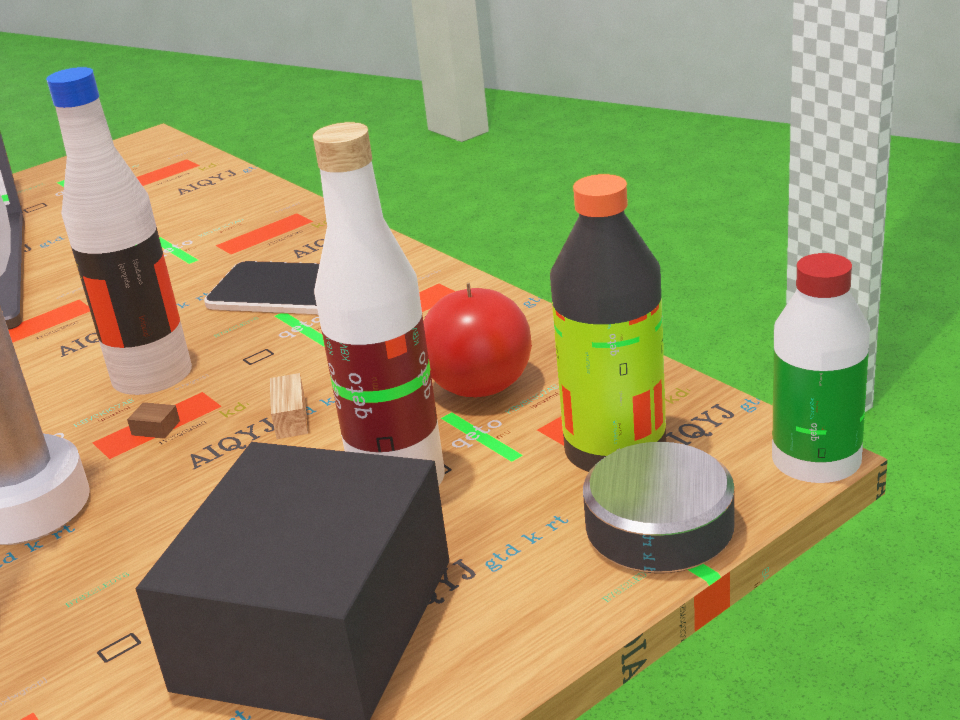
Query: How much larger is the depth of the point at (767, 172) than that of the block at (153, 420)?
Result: about 214.1 centimeters
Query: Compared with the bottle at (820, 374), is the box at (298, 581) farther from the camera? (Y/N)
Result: N
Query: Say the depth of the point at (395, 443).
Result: about 76.0 centimeters
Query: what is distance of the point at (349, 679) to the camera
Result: about 61.3 centimeters
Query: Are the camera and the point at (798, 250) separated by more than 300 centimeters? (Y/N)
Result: N
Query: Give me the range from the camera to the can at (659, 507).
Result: about 69.8 centimeters
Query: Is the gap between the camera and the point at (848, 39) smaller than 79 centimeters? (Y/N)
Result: N
